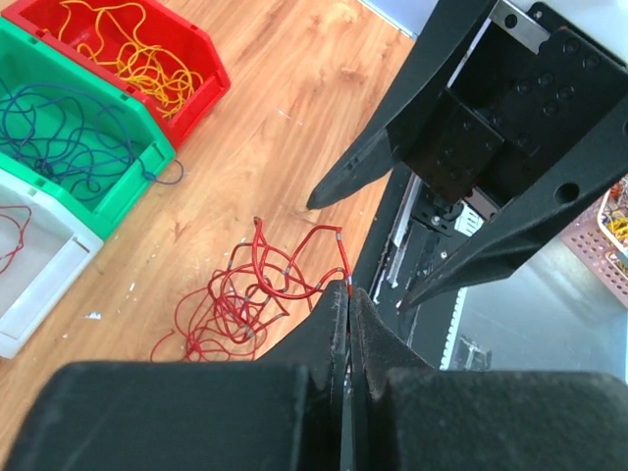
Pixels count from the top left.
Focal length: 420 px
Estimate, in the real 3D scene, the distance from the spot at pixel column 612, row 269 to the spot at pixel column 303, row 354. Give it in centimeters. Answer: 75.8cm
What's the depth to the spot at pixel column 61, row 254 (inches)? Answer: 15.3in
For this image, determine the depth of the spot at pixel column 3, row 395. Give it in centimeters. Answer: 37.9cm
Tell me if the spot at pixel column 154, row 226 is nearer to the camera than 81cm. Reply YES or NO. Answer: YES
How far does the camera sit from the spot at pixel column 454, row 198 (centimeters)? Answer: 22.8cm
